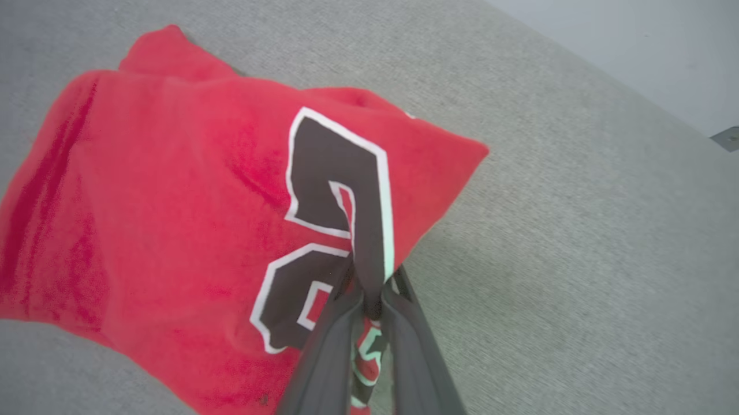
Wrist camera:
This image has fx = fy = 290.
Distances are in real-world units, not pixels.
Prompt: How far from point (532, 79) is point (526, 306)? Roughly is fine. Reply in plain English.
Response: That's roughly 17 cm.

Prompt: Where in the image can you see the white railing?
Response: I don't see a white railing.

Prompt: In this picture, how far from the camera is the garment @ (172, 191)? Roughly is fine. Reply in plain English.
Response: Somewhere near 16 cm.

